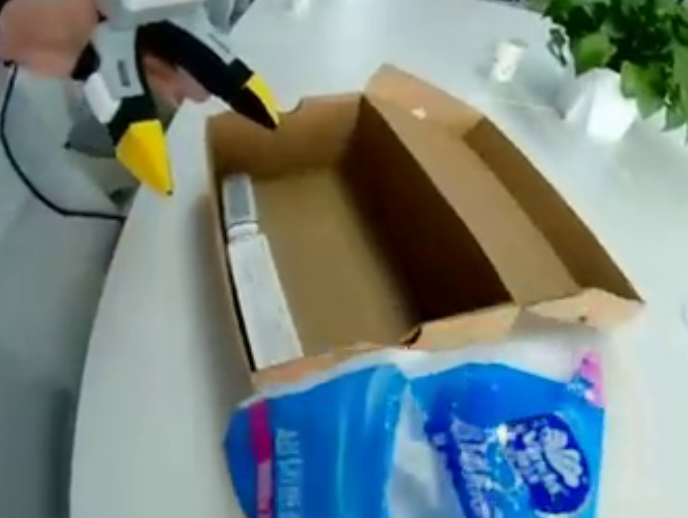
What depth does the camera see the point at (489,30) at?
42.6 inches.

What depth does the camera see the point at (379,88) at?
17.2 inches.

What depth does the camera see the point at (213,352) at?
12.4 inches.

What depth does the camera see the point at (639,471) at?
9.6 inches.

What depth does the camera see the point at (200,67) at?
12.3 inches.

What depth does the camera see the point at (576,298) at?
9.7 inches.

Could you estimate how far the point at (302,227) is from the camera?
16.0 inches.

